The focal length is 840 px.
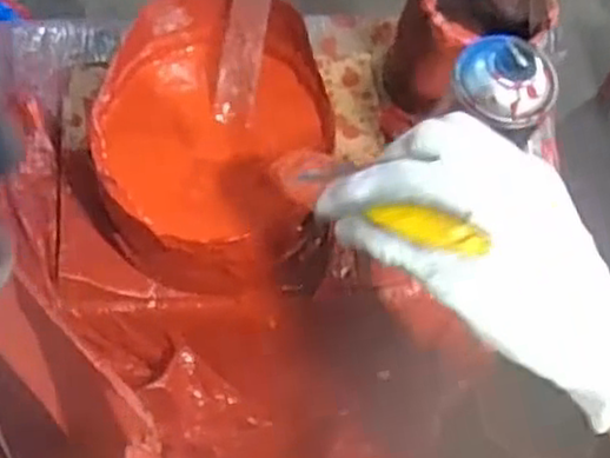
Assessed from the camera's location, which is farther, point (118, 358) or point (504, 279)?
point (118, 358)

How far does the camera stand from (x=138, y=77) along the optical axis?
55.9cm

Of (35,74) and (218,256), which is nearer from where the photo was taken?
(218,256)

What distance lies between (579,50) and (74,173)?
2.171 ft

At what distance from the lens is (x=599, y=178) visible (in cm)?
95.6

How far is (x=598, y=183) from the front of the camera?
0.955 m

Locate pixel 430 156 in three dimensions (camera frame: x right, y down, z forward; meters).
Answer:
(0.058, -0.034, 0.391)

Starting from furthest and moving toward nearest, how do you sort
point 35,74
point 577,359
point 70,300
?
point 35,74 > point 70,300 > point 577,359

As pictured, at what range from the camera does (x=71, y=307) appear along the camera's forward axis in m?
0.582

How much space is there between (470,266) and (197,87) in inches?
10.43

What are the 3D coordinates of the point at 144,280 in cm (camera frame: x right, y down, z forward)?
(-11.4, 3.7, 58.9)

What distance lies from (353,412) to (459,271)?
12.34 inches

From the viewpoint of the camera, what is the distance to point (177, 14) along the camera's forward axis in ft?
1.786

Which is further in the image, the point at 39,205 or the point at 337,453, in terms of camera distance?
the point at 337,453

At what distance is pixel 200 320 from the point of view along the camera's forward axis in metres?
0.612

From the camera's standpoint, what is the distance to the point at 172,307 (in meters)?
0.597

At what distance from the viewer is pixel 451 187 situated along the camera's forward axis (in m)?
0.382

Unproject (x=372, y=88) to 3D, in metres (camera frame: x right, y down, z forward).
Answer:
(0.055, -0.113, 0.676)

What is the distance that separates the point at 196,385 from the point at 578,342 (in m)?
0.329

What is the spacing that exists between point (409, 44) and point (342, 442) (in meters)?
0.312

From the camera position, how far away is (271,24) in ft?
1.781

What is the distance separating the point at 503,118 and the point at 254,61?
0.535ft

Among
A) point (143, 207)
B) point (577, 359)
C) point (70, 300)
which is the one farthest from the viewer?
point (70, 300)
